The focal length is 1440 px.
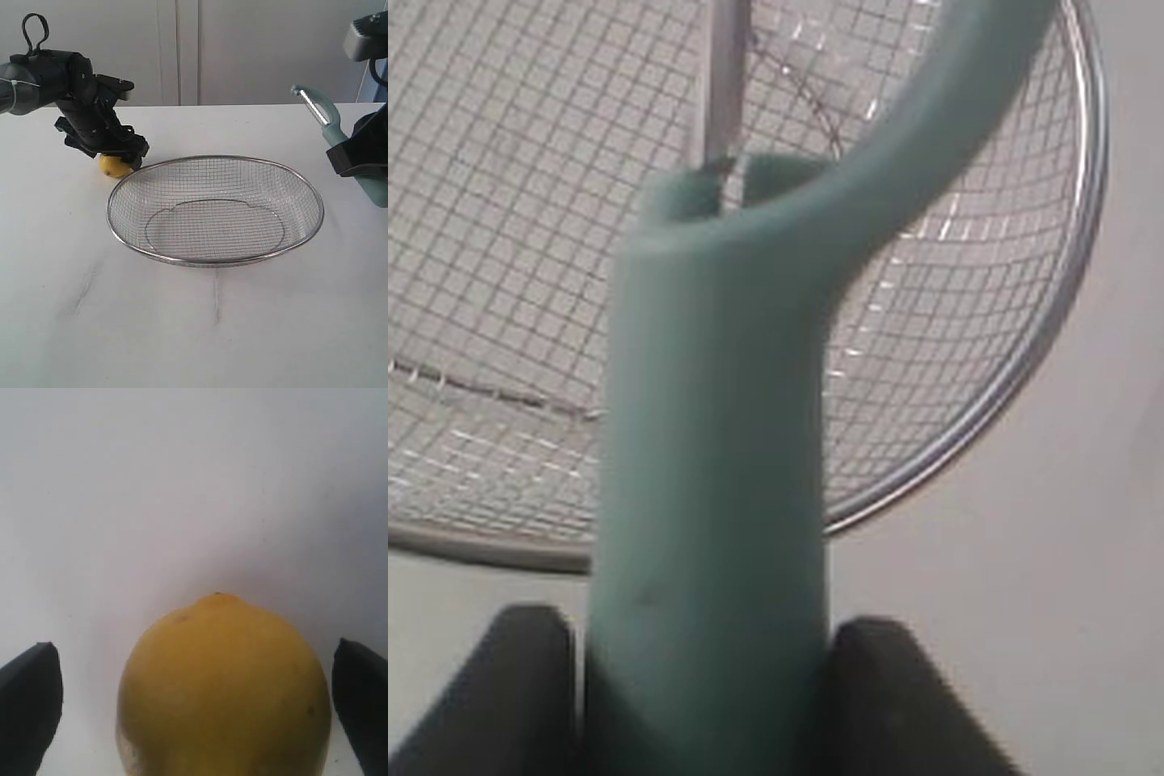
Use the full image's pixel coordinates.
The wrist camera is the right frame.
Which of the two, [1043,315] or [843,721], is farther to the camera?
[1043,315]

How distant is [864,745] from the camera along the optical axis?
0.09 metres

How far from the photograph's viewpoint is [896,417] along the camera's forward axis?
1.017ft

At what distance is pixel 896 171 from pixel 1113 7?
287mm

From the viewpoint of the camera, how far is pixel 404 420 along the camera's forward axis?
1.115ft

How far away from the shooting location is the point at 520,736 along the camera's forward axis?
0.09m

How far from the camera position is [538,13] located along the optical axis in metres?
0.37

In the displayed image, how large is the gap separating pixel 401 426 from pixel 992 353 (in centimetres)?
14.1

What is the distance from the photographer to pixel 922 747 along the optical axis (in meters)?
0.09

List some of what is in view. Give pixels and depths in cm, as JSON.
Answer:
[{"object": "teal handle", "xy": [705, 464], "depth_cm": 10.8}]

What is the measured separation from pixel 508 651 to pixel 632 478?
16 mm

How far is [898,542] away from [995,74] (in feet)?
0.77

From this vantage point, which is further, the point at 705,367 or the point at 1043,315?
the point at 1043,315

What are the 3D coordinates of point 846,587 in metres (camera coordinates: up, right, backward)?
(-0.046, 0.016, -0.338)

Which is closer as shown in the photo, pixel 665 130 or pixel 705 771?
pixel 705 771

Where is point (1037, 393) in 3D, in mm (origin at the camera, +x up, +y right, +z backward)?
(-1, 62, -350)

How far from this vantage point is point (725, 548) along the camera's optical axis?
0.351 feet

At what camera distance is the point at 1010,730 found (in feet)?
1.08
